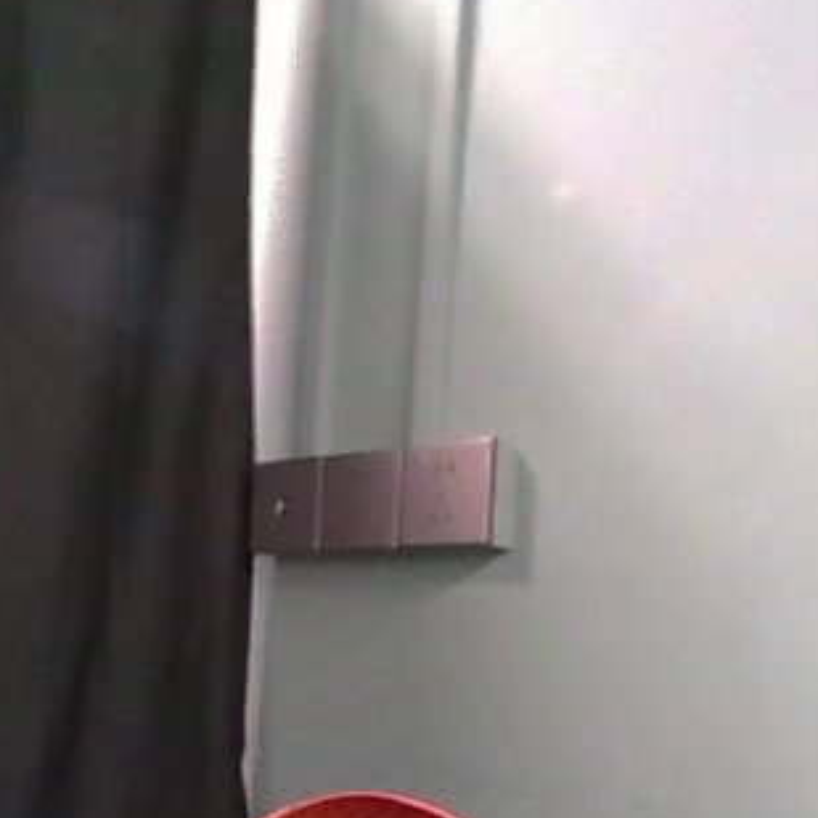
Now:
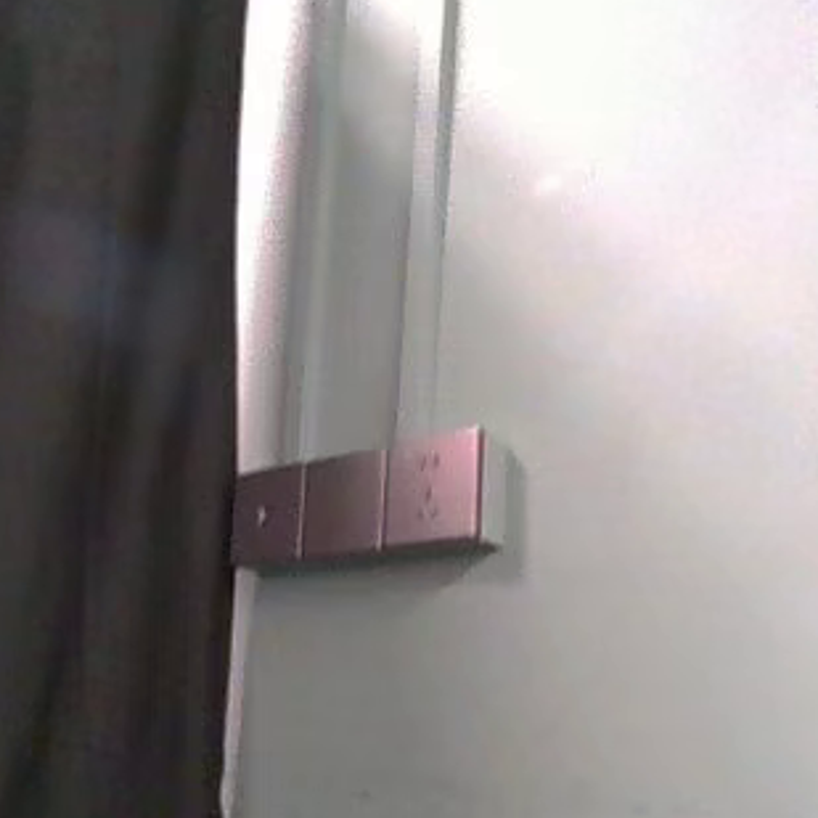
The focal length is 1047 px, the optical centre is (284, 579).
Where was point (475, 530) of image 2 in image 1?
[487, 536]
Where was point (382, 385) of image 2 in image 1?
[396, 382]
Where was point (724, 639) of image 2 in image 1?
[717, 651]
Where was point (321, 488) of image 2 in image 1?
[338, 484]
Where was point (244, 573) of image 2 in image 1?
[262, 559]
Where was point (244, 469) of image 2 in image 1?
[262, 459]
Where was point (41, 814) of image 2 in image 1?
[75, 791]
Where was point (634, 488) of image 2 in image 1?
[638, 502]
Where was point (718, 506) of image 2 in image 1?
[717, 525]
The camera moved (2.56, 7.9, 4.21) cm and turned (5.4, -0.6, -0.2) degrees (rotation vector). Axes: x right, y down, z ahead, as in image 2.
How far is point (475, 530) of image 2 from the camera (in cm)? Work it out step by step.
Same point in image 1: (487, 536)
Lens distortion: small
Without the rotation = (487, 536) rotated by (-5.4, 0.6, 0.2) degrees = (499, 635)
Parallax in y = 635 - 530 = 105 px
Pixels from centre = 635 - 579 = 56 px
Depth = (focal length * move down - pixels from centre * move ahead) / parallax = (1047 * 7.9 - 56 * 4.21) / 105 = (8271.3 - 235.76) / 105 = 8035.54 / 105 = 76.5 cm
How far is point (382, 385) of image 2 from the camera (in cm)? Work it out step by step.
Same point in image 1: (396, 382)
Lens distortion: small
Without the rotation = (396, 382) rotated by (-5.4, 0.6, 0.2) degrees = (406, 483)
Parallax in y = 483 - 385 = 98 px
Pixels from centre = 483 - 579 = -96 px
Depth = (focal length * move down - pixels from centre * move ahead) / parallax = (1047 * 7.9 - (-96) * 4.21) / 98 = (8271.3 - (-404.16)) / 98 = 8675.46 / 98 = 88.5 cm
